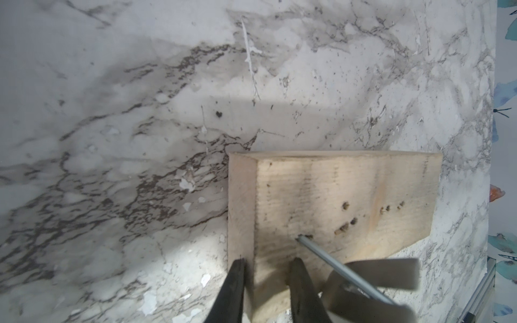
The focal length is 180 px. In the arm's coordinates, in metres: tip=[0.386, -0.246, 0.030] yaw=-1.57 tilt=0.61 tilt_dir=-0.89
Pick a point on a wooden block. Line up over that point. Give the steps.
Wooden block: at (358, 200)
Going straight down, the gripper lands at: (261, 267)
Gap right in the image ≈ 0.059 m
Gap up in the image ≈ 0.029 m
Image right, in the arm's axes = (cos(yaw), sin(yaw)) = (cos(-1.57), sin(-1.57)) = (0.001, -1.000)
Image up, in the arm's axes = (-sin(yaw), cos(yaw)) = (1.000, 0.001)
Move = gap right × image right + gap up × image up = 0.059 × (0.001, -1.000) + 0.029 × (1.000, 0.001) = (0.029, -0.059) m
New position = tip + move = (0.386, -0.246) + (0.029, -0.059) = (0.415, -0.305) m
Length of the move = √(0.029² + (-0.059)²) = 0.066 m
Lined up before moving (within 0.02 m)? 0.066 ≥ 0.02, so no
